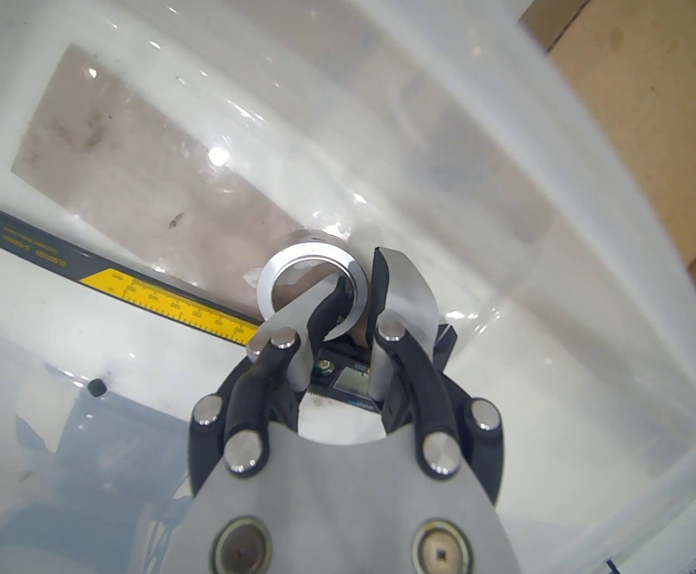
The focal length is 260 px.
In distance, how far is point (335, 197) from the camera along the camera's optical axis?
11.4cm

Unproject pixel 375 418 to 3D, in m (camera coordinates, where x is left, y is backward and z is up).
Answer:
(-0.019, -0.166, -0.093)

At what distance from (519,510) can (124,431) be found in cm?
36.1

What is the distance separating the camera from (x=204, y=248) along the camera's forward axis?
0.114 m

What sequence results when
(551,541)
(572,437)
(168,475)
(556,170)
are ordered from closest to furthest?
1. (556,170)
2. (168,475)
3. (572,437)
4. (551,541)

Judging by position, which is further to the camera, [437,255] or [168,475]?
[168,475]

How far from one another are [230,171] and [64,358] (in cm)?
13.5

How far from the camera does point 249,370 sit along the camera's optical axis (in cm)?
7.7

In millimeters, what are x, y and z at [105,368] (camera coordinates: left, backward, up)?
(128, -131, -49)

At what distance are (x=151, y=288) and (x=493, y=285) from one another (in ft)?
0.547

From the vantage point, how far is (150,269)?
0.115 metres

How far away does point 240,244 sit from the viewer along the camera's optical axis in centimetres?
11.5

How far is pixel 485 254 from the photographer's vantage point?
5.19 inches

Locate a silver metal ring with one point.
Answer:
(271,272)

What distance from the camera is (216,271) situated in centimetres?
11.8

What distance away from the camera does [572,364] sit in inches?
6.83

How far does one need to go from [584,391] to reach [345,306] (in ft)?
0.697

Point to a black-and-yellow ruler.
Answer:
[163, 305]
